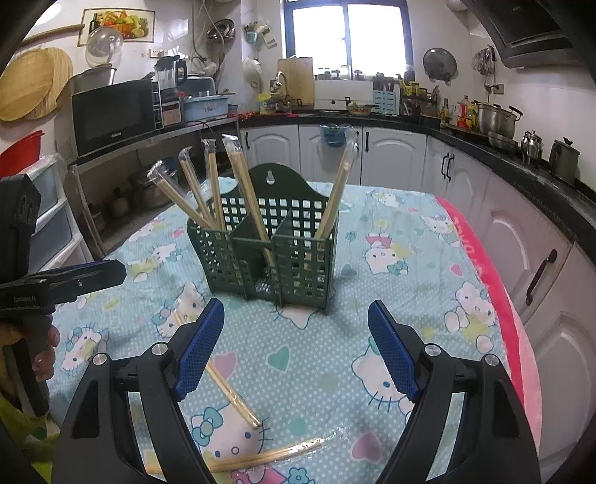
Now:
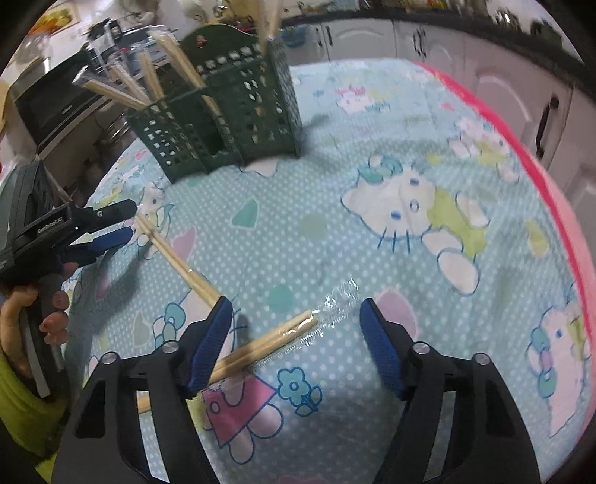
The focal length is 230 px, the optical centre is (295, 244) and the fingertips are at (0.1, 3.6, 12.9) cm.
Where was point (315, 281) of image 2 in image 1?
[323, 419]
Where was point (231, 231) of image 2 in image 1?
[266, 369]
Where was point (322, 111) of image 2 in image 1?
[352, 262]
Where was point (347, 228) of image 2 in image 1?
[351, 387]
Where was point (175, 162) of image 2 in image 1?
[220, 279]
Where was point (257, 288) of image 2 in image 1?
[283, 417]
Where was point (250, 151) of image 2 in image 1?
[289, 299]
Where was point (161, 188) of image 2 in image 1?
[201, 294]
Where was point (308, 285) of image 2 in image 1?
[318, 421]
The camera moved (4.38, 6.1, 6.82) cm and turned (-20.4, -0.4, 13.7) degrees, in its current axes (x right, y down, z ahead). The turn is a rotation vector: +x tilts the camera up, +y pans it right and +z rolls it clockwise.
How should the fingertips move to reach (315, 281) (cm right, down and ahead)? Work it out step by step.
Match in image 1: (323, 419)
Lens distortion: too large to triangulate
Depth: about 13.6 cm
Right of the camera = (x - centre x) * depth / focal length = (315 - 295) * 13.6 / 230 = 1.2 cm
Down from the camera = (y - centre y) * depth / focal length = (281 - 244) * 13.6 / 230 = 2.2 cm
From the fingertips = (right, down, depth) - fingertips = (1.2, 2.2, 13.6) - (0.1, 3.6, 12.9) = (1.1, -1.4, 0.7) cm
Is that point where the fingertips would close? maybe
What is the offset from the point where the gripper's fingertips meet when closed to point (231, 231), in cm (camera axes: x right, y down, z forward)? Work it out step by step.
Match in image 1: (266, 369)
Lens distortion: noticeable, but triangulation still works here
Without the rotation = (266, 369) rotated by (20.4, 0.4, -13.7) degrees = (289, 280)
Disparity in x = 289 - 231 = 58 px
Pixels from centre = 289 - 295 = -6 px
Depth = (focal length * move right - pixels from centre * move ahead) / disparity = (230 * 4.38 - (-6) * 6.82) / 58 = (1007.4 - (-40.92)) / 58 = 1048.32 / 58 = 18.1 cm
Right of the camera: about -5.3 cm
Down from the camera: about -1.1 cm
From the fingertips = (right, down, depth) - fingertips = (-5.3, -1.1, 18.1) - (0.1, 3.6, 12.9) = (-5.4, -4.7, 5.2) cm
Is that point where the fingertips would close? no
